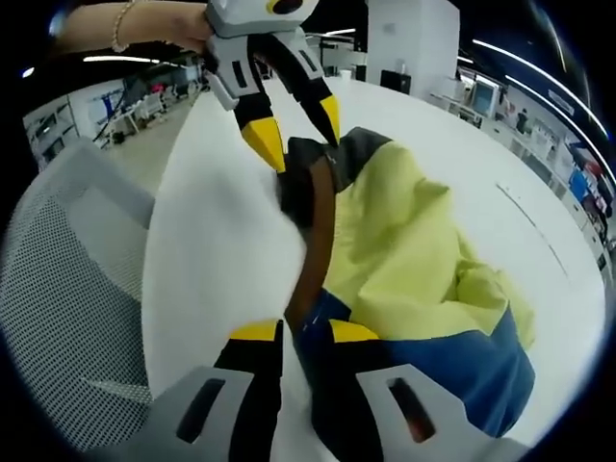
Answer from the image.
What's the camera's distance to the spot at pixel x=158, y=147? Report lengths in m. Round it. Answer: Somewhere near 2.68 metres.
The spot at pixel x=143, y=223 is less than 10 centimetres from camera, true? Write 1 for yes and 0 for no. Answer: 0
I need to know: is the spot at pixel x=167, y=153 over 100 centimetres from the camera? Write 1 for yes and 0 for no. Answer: 1
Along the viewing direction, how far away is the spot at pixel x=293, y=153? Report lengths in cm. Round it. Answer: That's 18 centimetres.
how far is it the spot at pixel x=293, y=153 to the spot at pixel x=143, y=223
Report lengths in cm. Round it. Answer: Approximately 21 centimetres.
